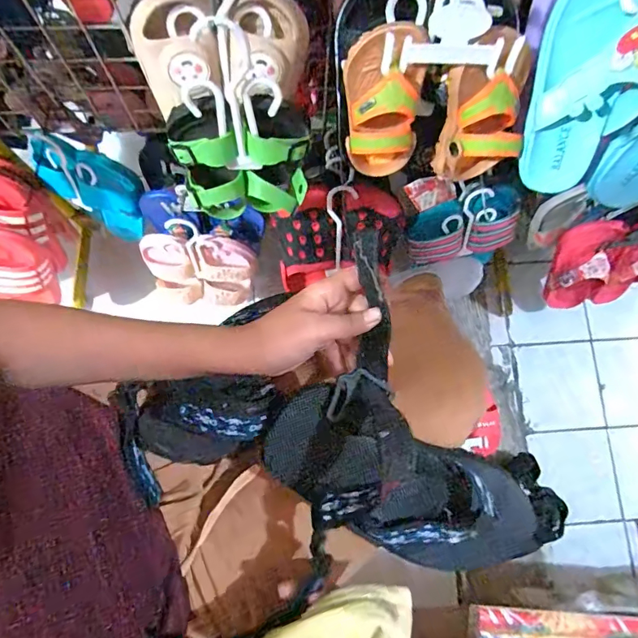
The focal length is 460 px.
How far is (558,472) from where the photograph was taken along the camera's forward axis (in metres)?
1.037

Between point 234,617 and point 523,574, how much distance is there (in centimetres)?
87.5

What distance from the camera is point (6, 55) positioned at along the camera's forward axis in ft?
1.983

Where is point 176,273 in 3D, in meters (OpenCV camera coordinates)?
(-0.250, -0.081, 0.801)

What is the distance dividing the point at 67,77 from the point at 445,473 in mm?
725

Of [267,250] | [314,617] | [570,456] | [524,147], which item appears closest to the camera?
[314,617]

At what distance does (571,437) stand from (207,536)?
0.974 m

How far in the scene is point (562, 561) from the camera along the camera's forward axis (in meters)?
0.988

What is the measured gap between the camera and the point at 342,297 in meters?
0.351

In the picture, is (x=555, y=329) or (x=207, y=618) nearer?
(x=207, y=618)

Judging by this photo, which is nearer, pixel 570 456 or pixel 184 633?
pixel 184 633

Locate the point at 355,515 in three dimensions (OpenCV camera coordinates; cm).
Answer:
(2.8, 15.2, 35.1)

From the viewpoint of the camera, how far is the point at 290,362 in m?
0.338

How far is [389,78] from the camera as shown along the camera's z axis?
392 mm

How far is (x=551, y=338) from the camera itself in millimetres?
1099

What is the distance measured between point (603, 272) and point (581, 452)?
495 mm

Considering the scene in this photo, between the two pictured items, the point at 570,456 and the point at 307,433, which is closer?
the point at 307,433

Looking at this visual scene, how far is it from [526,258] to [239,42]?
918 millimetres

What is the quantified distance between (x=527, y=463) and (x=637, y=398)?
1.205ft

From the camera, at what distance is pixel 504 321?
1086 millimetres

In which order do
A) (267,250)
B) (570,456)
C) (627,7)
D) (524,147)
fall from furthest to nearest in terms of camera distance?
(570,456) → (267,250) → (524,147) → (627,7)

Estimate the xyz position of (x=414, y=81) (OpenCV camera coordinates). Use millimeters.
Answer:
(85, -211, 406)

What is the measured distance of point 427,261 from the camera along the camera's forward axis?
84.2 cm
